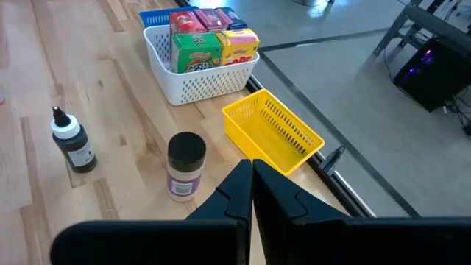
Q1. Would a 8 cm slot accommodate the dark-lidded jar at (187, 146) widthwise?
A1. Yes

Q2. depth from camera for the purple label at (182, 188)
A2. Roughly 31.8 cm

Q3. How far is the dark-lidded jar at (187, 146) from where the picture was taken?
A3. Roughly 28.1 cm

